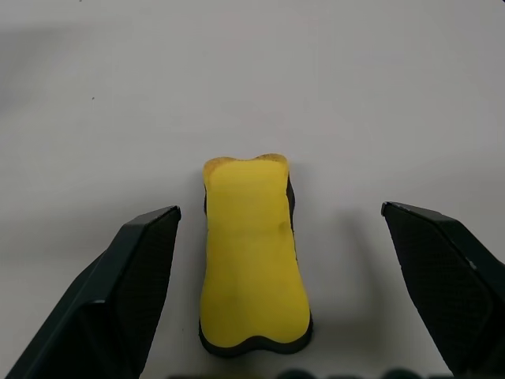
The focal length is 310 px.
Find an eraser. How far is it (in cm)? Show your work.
Pixel: (253, 253)
Endpoints: (247, 160), (256, 349)
Apparent size = √((256 - 247)² + (349 - 160)²) = 189 px
Actual size ≈ 6.7 cm
Depth = focal length · actual size / apparent size = 310 · 6.7 / 189 = 11.0 cm
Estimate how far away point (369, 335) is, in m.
0.101
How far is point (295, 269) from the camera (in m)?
0.103
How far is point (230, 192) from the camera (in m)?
0.116
